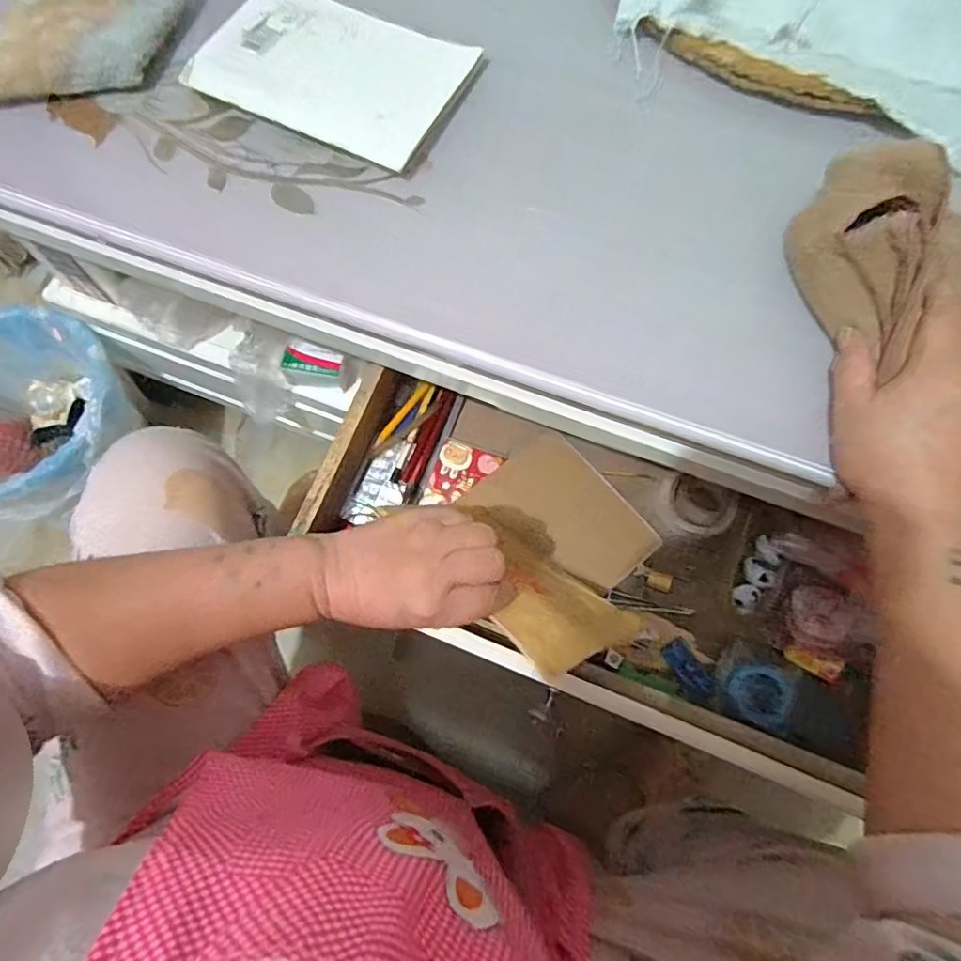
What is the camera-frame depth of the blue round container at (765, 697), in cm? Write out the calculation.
Opposite edges: (725, 695), (797, 695)
True size parallel to the image plane ≈ 5.8 cm
Size in pixels = 797 - 725 = 72 px
Focal length ≈ 580 px
Distance = focal length × true size / size in pixels = 580 × 5.8 / 72 = 46.7 cm
